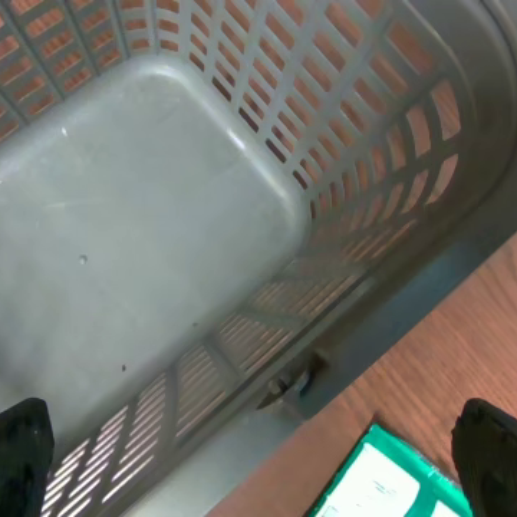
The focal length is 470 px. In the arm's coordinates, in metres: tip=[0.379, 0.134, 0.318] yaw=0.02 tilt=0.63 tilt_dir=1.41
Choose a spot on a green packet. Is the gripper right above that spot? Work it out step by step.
Green packet: pixel (387, 483)
Where the gripper would land: (202, 356)
Offset right in the image ~ 0.164 m
Offset up in the image ~ -0.109 m
Image right, in the arm's axes = (cos(yaw), sin(yaw)) = (cos(0.02), sin(0.02)) = (1.000, 0.020)
Image up, in the arm's axes = (-sin(yaw), cos(yaw)) = (-0.020, 1.000)
Move = offset right * image right + offset up * image up = 0.164 * (1.000, 0.020) + (-0.109) * (-0.020, 1.000) = (0.166, -0.106) m
Goal = tip + move = (0.379, 0.134) + (0.166, -0.106) = (0.545, 0.028) m
Distance to move = sqrt(0.166**2 + (-0.106)**2) = 0.197 m
Lined up (within 0.02 m)? 0.197 >= 0.02, so no
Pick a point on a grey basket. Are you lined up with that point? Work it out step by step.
Grey basket: pixel (125, 252)
Where the gripper would land: (202, 356)
Offset right in the image ~ -0.069 m
Offset up in the image ~ 0.089 m
Image right, in the arm's axes = (cos(yaw), sin(yaw)) = (cos(0.02), sin(0.02)) = (1.000, 0.020)
Image up, in the arm's axes = (-sin(yaw), cos(yaw)) = (-0.020, 1.000)
Move = offset right * image right + offset up * image up = -0.069 * (1.000, 0.020) + 0.089 * (-0.020, 1.000) = (-0.071, 0.088) m
Goal = tip + move = (0.379, 0.134) + (-0.071, 0.088) = (0.308, 0.222) m
Distance to move = sqrt((-0.071)**2 + 0.088**2) = 0.113 m
Lined up (within 0.02 m)? 0.113 >= 0.02, so no
